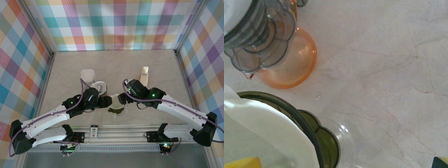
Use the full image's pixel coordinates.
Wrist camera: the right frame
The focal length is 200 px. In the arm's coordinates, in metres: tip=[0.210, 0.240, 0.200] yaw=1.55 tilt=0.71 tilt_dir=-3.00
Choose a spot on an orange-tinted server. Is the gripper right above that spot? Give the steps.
Orange-tinted server: pixel (294, 60)
Spot straight below the gripper: (365, 149)
Gap right in the picture ≈ -0.108 m
Gap up in the picture ≈ 0.138 m
Picture right, in the arm's axes = (cos(yaw), sin(yaw)) = (cos(1.55), sin(1.55)) = (0.021, 1.000)
Picture up, in the arm's axes = (-sin(yaw), cos(yaw)) = (-1.000, 0.021)
Move = gap right × picture right + gap up × picture up = -0.108 × (0.021, 1.000) + 0.138 × (-1.000, 0.021) = (-0.140, -0.105) m
Goal = tip + move = (0.210, 0.240) + (-0.140, -0.105) = (0.070, 0.135) m
Length of the move = √((-0.140)² + (-0.105)²) = 0.175 m
Lined up (within 0.02 m)? 0.175 ≥ 0.02, so no
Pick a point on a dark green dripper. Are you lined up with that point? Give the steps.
Dark green dripper: pixel (328, 147)
Spot straight below the gripper: (365, 149)
Gap right in the picture ≈ -0.030 m
Gap up in the picture ≈ 0.006 m
Picture right, in the arm's axes = (cos(yaw), sin(yaw)) = (cos(1.55), sin(1.55)) = (0.021, 1.000)
Picture up, in the arm's axes = (-sin(yaw), cos(yaw)) = (-1.000, 0.021)
Move = gap right × picture right + gap up × picture up = -0.030 × (0.021, 1.000) + 0.006 × (-1.000, 0.021) = (-0.007, -0.030) m
Goal = tip + move = (0.210, 0.240) + (-0.007, -0.030) = (0.203, 0.210) m
Length of the move = √((-0.007)² + (-0.030)²) = 0.031 m
Lined up (within 0.02 m)? 0.031 ≥ 0.02, so no
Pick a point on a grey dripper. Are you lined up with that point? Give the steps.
Grey dripper: pixel (257, 43)
Spot straight below the gripper: (365, 149)
Gap right in the picture ≈ -0.107 m
Gap up in the picture ≈ 0.116 m
Picture right, in the arm's axes = (cos(yaw), sin(yaw)) = (cos(1.55), sin(1.55)) = (0.021, 1.000)
Picture up, in the arm's axes = (-sin(yaw), cos(yaw)) = (-1.000, 0.021)
Move = gap right × picture right + gap up × picture up = -0.107 × (0.021, 1.000) + 0.116 × (-1.000, 0.021) = (-0.118, -0.105) m
Goal = tip + move = (0.210, 0.240) + (-0.118, -0.105) = (0.092, 0.135) m
Length of the move = √((-0.118)² + (-0.105)²) = 0.158 m
Lined up (within 0.02 m)? 0.158 ≥ 0.02, so no
